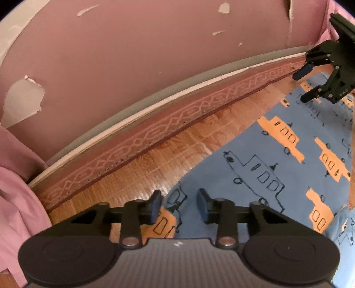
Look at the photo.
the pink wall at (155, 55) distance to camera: 252 millimeters
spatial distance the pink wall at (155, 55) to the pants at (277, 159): 254 millimeters
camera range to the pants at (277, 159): 186 millimeters
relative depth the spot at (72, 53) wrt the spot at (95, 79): -55 millimeters
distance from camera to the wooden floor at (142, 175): 195 millimeters
